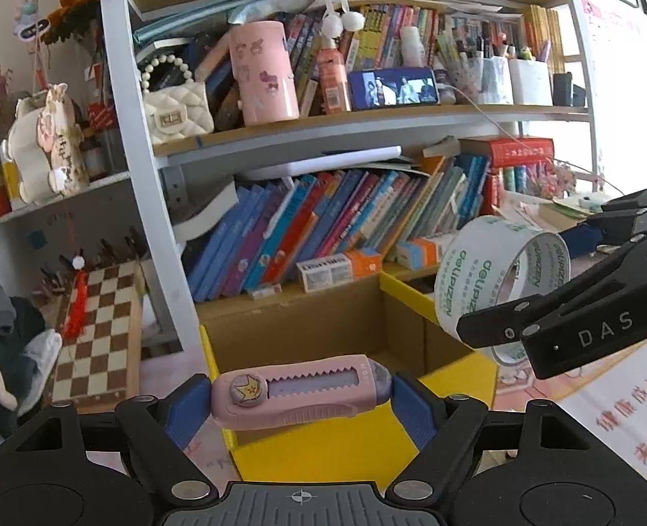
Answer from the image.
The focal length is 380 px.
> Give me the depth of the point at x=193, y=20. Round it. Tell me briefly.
The estimated depth of the point at x=193, y=20 from the camera is 47 cm.
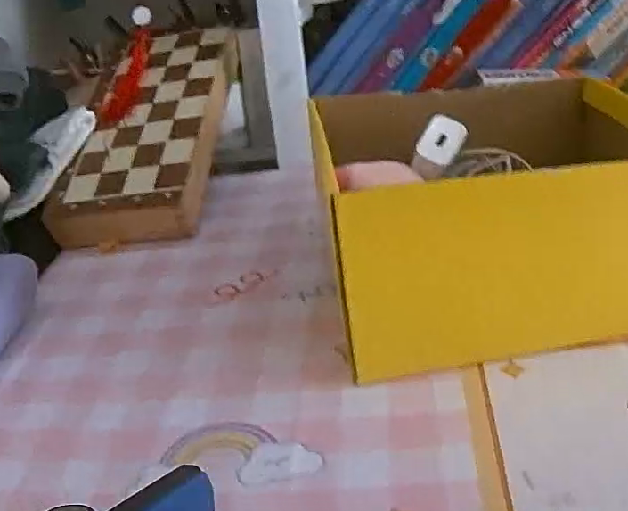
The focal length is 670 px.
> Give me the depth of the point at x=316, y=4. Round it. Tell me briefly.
The estimated depth of the point at x=316, y=4 from the camera is 73 cm.
